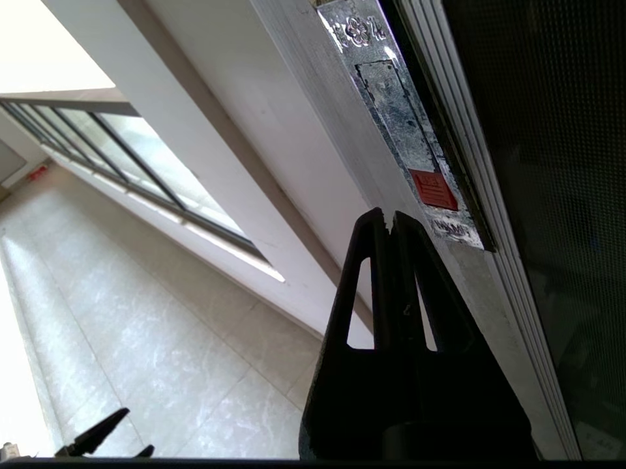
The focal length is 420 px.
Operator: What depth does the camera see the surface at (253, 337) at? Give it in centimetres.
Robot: 222.7 centimetres.
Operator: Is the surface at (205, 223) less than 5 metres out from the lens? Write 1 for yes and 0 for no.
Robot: 1
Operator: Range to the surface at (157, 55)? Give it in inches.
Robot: 30.1 inches.
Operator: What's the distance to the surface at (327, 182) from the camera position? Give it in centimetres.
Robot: 75.4 centimetres.
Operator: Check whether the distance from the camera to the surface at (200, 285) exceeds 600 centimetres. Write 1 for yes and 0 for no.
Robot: 0
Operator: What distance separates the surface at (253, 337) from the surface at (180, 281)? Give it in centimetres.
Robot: 94.3 centimetres.
